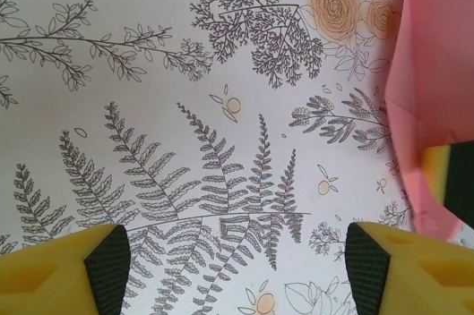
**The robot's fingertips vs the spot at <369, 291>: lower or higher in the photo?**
higher

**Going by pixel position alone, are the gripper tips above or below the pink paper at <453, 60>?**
below

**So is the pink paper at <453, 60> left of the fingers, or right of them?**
right

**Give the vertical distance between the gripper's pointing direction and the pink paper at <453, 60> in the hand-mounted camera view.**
up 0.3 inches

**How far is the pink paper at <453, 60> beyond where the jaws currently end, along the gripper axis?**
approximately 5.4 inches

